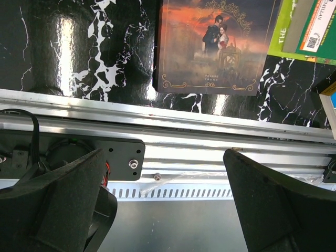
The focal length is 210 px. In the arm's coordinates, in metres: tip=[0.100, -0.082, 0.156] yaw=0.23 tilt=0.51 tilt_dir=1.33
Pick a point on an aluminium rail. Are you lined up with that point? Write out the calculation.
Aluminium rail: pixel (210, 149)
Going straight down, the gripper lands at: (141, 98)
Offset right in the picture ~ 0.113 m
Offset up in the picture ~ -0.096 m
Picture right, in the arm's axes = (cos(yaw), sin(yaw)) = (cos(0.23), sin(0.23)) = (0.974, 0.228)
Picture up, in the arm's axes = (-sin(yaw), cos(yaw)) = (-0.228, 0.974)
Move = offset right * picture right + offset up * picture up = 0.113 * (0.974, 0.228) + (-0.096) * (-0.228, 0.974) = (0.132, -0.068) m
Goal = tip + move = (0.100, -0.082) + (0.132, -0.068) = (0.232, -0.150) m
Length of the move = sqrt(0.132**2 + (-0.068)**2) = 0.148 m
Lined up (within 0.02 m)? 0.148 >= 0.02, so no
